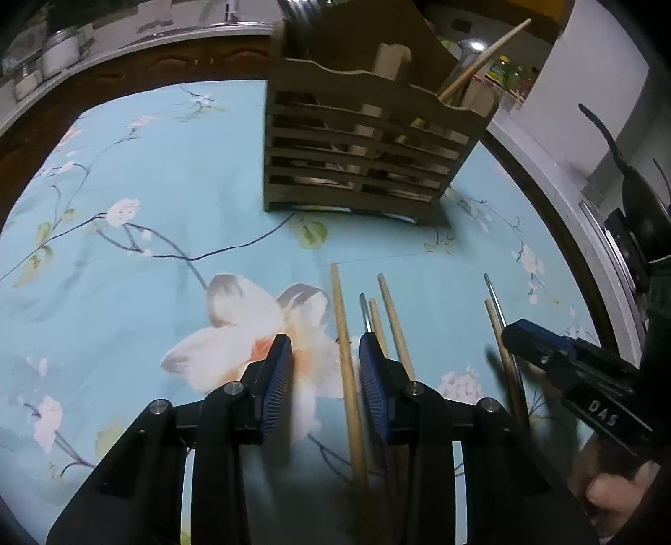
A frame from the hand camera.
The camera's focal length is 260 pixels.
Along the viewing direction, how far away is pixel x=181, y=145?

About 22.0 cm

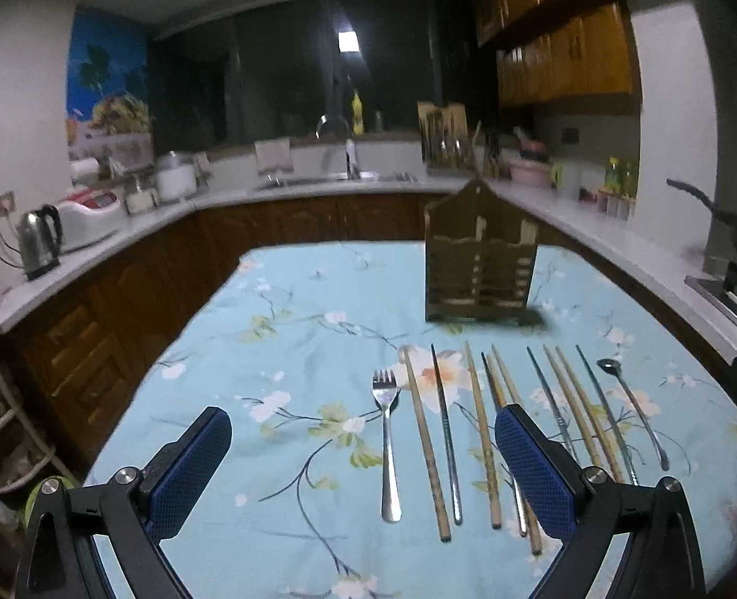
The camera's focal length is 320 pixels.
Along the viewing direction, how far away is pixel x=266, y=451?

About 24.3 cm

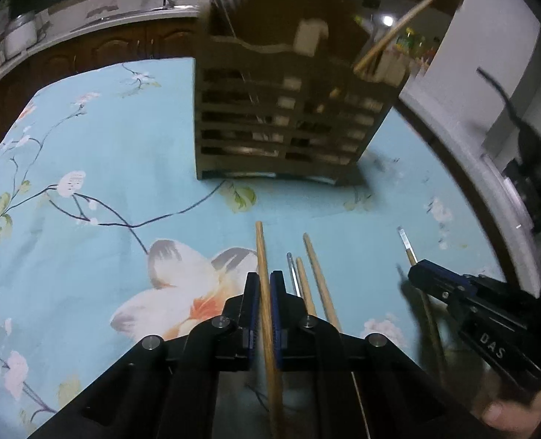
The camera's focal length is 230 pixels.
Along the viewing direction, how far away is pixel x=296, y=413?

About 10.1 cm

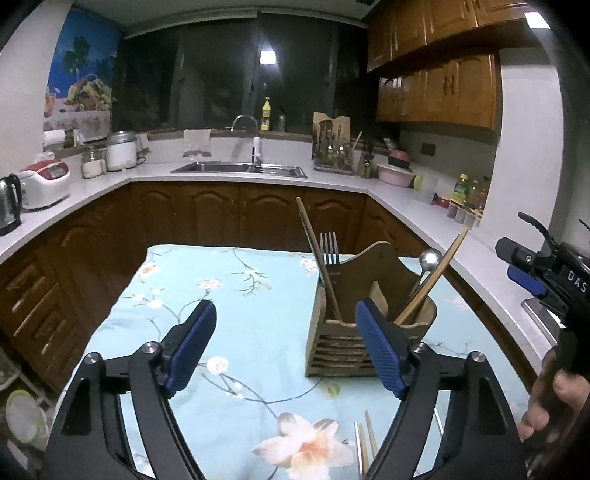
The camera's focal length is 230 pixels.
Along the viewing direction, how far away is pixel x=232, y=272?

About 48.4 cm

